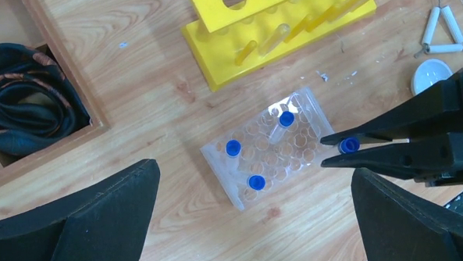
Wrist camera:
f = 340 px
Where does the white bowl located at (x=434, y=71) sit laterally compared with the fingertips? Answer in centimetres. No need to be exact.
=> 23cm to the right.
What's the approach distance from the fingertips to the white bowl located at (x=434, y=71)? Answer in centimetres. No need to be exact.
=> Around 25cm.
